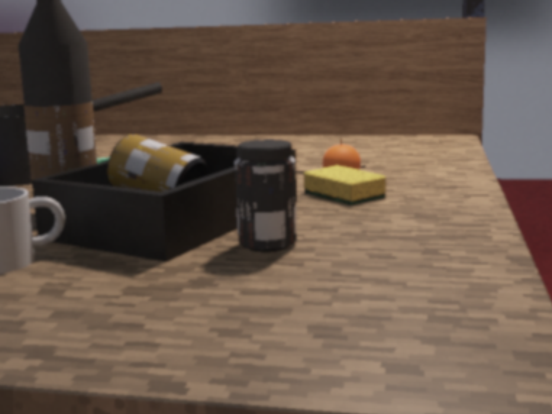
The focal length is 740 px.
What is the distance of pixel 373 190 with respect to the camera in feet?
3.407

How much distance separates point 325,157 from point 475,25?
1.860 ft

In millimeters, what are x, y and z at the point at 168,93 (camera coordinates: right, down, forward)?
(-244, -260, 1671)

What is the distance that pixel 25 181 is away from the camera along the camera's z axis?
47.55 inches

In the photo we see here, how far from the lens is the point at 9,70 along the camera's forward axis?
5.679ft

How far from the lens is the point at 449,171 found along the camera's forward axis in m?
1.222

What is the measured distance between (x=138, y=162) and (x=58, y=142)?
0.119m

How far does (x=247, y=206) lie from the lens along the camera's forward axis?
0.817 metres

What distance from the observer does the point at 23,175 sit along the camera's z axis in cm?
120.4

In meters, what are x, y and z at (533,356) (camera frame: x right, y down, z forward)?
(0.194, 0.112, 0.566)

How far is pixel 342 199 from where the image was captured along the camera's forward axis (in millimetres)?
1034

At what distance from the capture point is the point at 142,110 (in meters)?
1.693

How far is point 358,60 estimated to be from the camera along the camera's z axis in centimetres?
157.3

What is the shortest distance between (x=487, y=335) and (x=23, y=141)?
0.851m

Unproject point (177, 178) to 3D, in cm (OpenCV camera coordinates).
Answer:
(-11.9, -3.5, 88.6)
